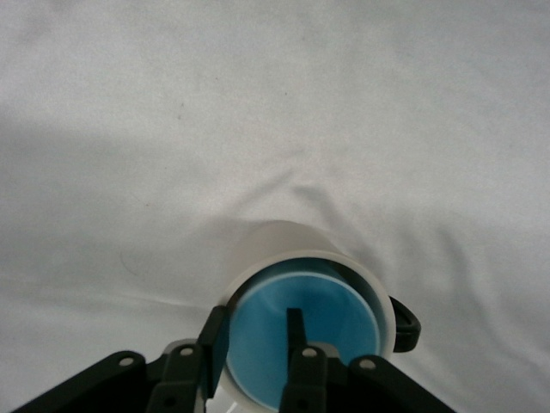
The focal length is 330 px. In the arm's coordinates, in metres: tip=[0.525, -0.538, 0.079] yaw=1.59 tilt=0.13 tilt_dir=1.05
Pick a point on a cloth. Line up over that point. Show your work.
Cloth: at (168, 126)
Going straight down, the gripper lands at: (255, 325)
Gap right in the image ~ -0.052 m
Gap up in the image ~ 0.109 m
Image right, in the arm's axes = (cos(yaw), sin(yaw)) = (cos(1.59), sin(1.59)) = (-0.019, 1.000)
Image up, in the arm's axes = (-sin(yaw), cos(yaw)) = (-1.000, -0.019)
Move = gap right * image right + gap up * image up = -0.052 * (-0.019, 1.000) + 0.109 * (-1.000, -0.019) = (-0.108, -0.054) m
Target = tip + move = (0.525, -0.538) + (-0.108, -0.054) = (0.417, -0.592) m
Distance to move = sqrt((-0.108)**2 + (-0.054)**2) = 0.121 m
Already lined up (within 0.02 m)? 0.121 >= 0.02, so no
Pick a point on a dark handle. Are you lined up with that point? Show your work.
Dark handle: at (409, 327)
Going straight down, the gripper lands at: (255, 325)
Gap right in the image ~ 0.098 m
Gap up in the image ~ -0.021 m
Image right, in the arm's axes = (cos(yaw), sin(yaw)) = (cos(1.59), sin(1.59)) = (-0.019, 1.000)
Image up, in the arm's axes = (-sin(yaw), cos(yaw)) = (-1.000, -0.019)
Move = gap right * image right + gap up * image up = 0.098 * (-0.019, 1.000) + (-0.021) * (-1.000, -0.019) = (0.019, 0.098) m
Target = tip + move = (0.525, -0.538) + (0.019, 0.098) = (0.544, -0.440) m
Distance to move = sqrt(0.019**2 + 0.098**2) = 0.100 m
Lined up (within 0.02 m)? 0.100 >= 0.02, so no
